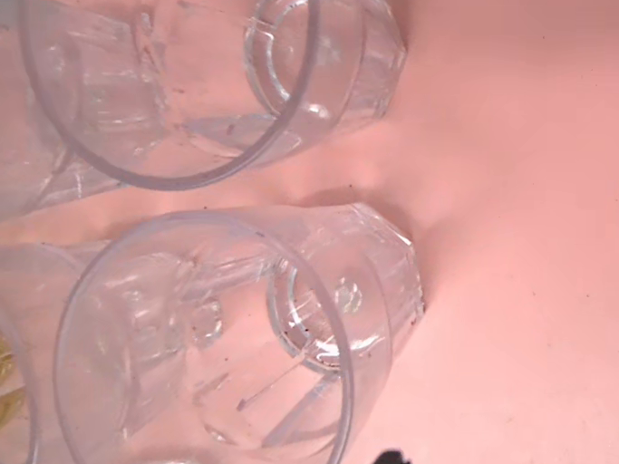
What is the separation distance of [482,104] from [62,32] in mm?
131

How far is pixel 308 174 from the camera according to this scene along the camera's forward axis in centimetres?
26.4

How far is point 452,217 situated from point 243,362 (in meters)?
0.106

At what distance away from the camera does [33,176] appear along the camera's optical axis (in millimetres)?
234

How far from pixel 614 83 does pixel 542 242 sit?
0.063 m

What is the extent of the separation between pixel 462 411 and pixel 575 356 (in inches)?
1.96

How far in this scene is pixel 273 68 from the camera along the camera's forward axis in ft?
0.865

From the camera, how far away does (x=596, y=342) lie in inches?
8.66

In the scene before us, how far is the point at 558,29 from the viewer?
209 mm

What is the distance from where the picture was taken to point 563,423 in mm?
231

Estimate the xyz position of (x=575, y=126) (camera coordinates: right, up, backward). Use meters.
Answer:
(0.096, 0.035, -0.212)

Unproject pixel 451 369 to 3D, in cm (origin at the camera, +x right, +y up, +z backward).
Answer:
(5.6, -5.1, -24.8)

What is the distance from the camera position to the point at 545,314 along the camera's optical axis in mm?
228

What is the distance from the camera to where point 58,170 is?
0.244m

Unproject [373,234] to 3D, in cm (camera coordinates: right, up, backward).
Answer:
(2.5, -0.1, -24.2)

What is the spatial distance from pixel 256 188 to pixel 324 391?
0.082 metres

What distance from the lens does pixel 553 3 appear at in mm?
208

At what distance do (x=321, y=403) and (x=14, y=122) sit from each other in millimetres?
142
